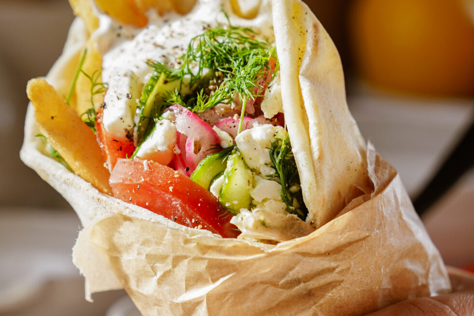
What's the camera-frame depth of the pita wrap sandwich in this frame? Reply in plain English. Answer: Seen from the camera, the pita wrap sandwich lies at a depth of 0.410 meters.
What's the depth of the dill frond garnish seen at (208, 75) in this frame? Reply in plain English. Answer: Seen from the camera, the dill frond garnish seen at (208, 75) lies at a depth of 0.438 meters.
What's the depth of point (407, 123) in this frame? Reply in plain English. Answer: Seen from the camera, point (407, 123) lies at a depth of 0.775 meters.
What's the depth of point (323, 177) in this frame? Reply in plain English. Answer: Seen from the camera, point (323, 177) lies at a depth of 0.410 meters.
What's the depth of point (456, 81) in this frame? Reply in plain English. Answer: Seen from the camera, point (456, 81) lies at a depth of 0.799 meters.
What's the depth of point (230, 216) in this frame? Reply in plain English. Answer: Seen from the camera, point (230, 216) lies at a depth of 0.419 meters.
